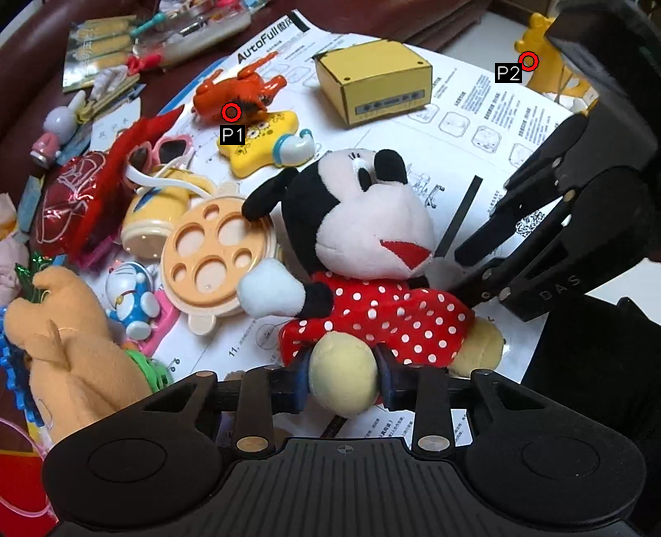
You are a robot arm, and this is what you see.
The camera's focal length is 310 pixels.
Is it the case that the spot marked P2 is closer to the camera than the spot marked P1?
No.
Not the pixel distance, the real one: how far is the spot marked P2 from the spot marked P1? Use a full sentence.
The segment joining the spot marked P2 and the spot marked P1 has a length of 31.2 in.
